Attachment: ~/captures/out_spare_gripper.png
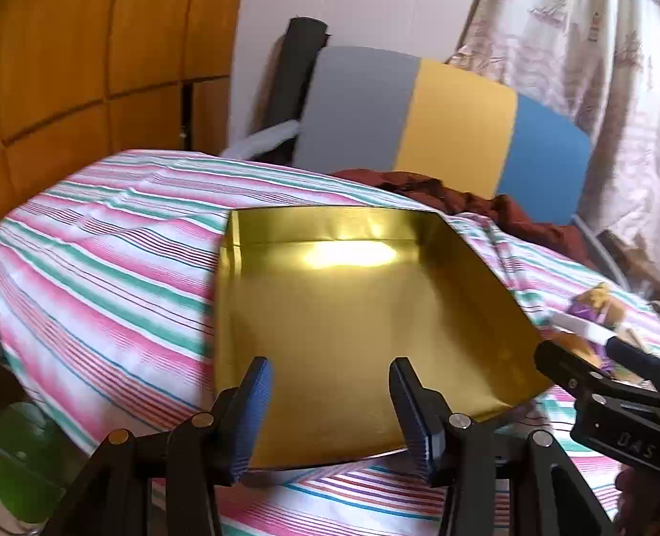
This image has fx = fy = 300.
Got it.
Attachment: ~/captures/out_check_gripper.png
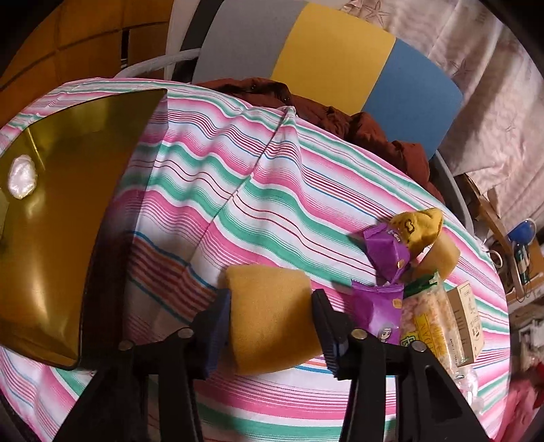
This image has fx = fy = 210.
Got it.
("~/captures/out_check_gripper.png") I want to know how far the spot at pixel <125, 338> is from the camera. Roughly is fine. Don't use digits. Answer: one hundred millimetres
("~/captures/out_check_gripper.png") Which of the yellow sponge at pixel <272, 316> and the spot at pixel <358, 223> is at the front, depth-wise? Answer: the yellow sponge at pixel <272, 316>
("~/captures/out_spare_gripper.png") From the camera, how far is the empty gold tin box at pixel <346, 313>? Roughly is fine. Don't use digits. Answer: two hundred eighty-seven millimetres
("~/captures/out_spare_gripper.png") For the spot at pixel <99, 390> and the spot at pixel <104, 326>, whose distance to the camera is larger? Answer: the spot at pixel <104, 326>
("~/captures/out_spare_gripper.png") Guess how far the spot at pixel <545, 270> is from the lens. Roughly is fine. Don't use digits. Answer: four hundred forty-two millimetres
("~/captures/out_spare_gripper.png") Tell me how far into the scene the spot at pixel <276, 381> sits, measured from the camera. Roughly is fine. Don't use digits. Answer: two hundred twenty millimetres
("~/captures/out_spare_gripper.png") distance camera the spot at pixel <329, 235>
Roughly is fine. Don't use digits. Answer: three hundred seventy-four millimetres
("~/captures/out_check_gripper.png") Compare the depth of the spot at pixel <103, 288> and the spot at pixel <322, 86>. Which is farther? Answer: the spot at pixel <322, 86>
